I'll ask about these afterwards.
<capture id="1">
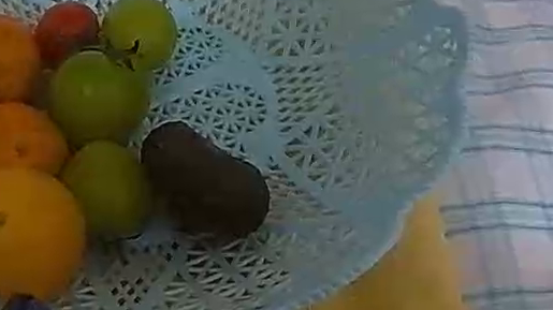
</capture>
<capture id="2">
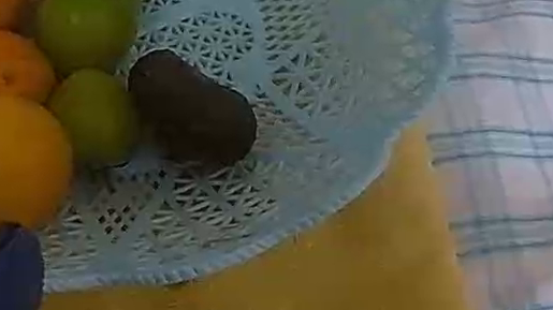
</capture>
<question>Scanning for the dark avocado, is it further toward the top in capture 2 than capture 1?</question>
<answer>yes</answer>
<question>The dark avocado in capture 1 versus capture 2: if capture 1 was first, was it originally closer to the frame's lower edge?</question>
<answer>yes</answer>
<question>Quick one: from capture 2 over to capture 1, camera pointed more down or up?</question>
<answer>up</answer>
